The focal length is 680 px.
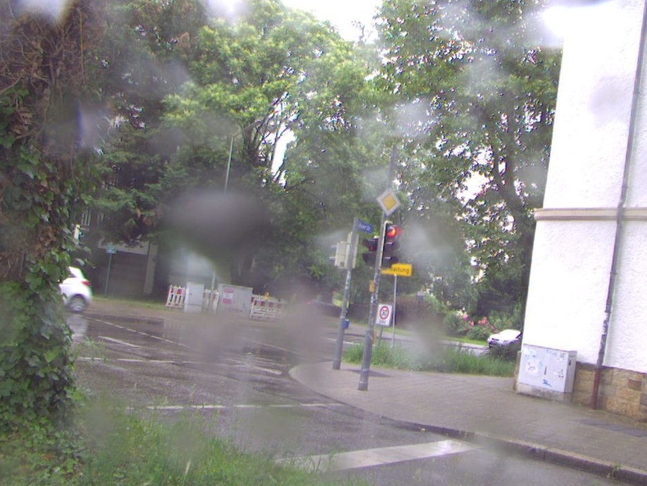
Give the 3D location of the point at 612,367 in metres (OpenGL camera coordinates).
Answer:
(5.69, -2.34, -12.87)

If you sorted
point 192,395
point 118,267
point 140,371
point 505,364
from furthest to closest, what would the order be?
1. point 118,267
2. point 505,364
3. point 140,371
4. point 192,395

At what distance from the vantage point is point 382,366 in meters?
18.0

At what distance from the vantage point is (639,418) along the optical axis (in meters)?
12.1

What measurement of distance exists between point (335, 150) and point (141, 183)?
393 inches

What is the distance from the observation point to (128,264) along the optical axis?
162 feet

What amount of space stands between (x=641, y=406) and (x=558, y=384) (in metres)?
1.63

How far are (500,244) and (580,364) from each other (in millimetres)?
12017

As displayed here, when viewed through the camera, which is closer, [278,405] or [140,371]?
[278,405]

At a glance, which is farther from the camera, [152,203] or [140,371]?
[152,203]

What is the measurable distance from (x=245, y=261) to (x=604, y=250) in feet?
96.6

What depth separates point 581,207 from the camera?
13994 mm

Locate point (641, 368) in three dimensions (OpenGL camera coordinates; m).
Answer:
(6.05, -2.29, -12.43)

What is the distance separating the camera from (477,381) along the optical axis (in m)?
15.9

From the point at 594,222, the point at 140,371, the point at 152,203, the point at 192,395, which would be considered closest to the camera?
the point at 192,395

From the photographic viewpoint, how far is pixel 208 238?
37903 millimetres

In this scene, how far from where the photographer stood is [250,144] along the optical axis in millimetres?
40461

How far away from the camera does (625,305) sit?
12.9 m

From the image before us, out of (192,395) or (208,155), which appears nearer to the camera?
(192,395)

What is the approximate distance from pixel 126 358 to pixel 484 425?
6.83 m

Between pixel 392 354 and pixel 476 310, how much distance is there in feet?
170

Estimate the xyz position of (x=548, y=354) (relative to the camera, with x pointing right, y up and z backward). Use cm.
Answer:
(463, -220, -1354)

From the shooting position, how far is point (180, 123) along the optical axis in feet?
109
